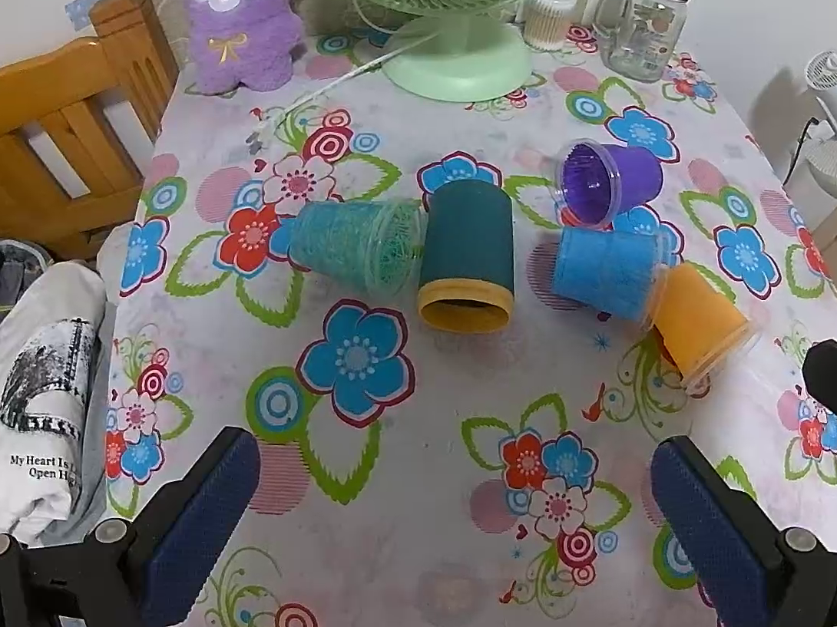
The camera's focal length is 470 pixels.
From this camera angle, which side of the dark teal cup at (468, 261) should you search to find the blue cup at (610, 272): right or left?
Right.
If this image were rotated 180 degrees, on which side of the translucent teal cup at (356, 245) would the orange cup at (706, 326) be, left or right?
Left.
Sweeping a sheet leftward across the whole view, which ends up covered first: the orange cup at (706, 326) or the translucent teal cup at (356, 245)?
The orange cup.
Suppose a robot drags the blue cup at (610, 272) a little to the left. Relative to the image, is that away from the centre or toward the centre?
Toward the centre.
